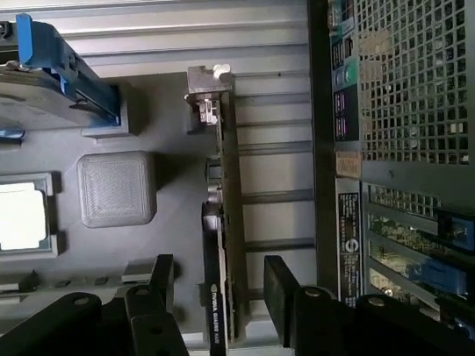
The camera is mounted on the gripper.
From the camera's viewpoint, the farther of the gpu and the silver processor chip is the silver processor chip.
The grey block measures 2.9 centimetres across.
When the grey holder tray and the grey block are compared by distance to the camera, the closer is the grey block.
